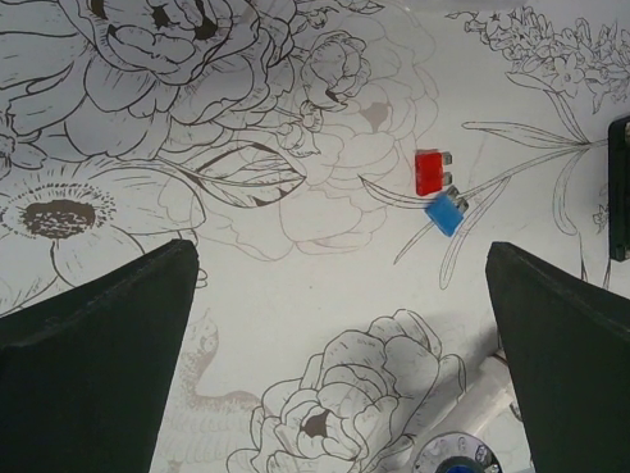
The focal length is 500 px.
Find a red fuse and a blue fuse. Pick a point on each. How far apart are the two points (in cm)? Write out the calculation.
Red fuse: pixel (428, 168), depth: about 23.1 cm
Blue fuse: pixel (447, 217), depth: about 24.2 cm
Offset in the image plane: about 2.5 cm
Depth offset = 24.2 - 23.1 = 1.1 cm
Total distance = sqrt(offset in the image plane^2 + depth offset^2) = sqrt(2.5^2 + 1.1^2) = 2.7 cm
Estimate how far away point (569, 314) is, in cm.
9.6
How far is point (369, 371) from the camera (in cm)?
25.1
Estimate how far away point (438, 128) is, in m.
0.230
